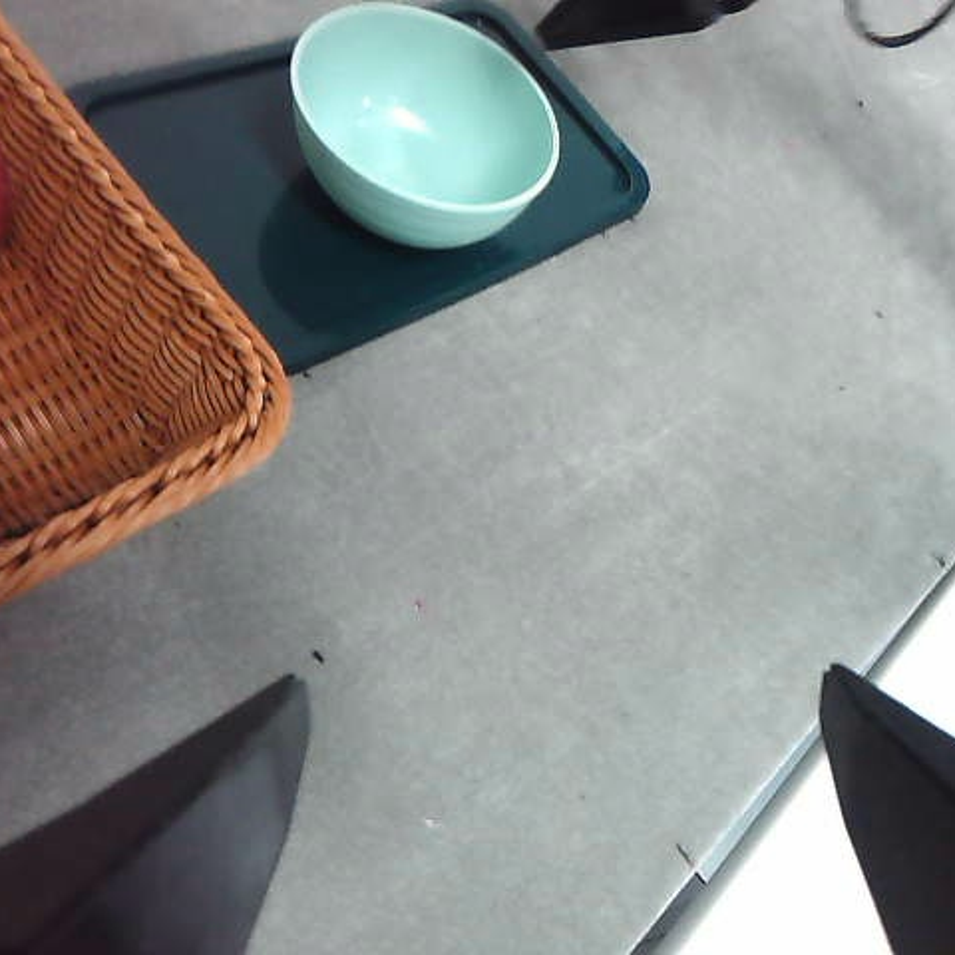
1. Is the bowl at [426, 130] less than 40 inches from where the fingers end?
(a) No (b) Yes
b
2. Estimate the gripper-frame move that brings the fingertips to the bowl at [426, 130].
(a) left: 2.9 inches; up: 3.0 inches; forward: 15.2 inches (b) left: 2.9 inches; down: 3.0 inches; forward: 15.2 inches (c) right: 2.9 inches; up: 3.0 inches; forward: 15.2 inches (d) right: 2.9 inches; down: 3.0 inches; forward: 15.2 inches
a
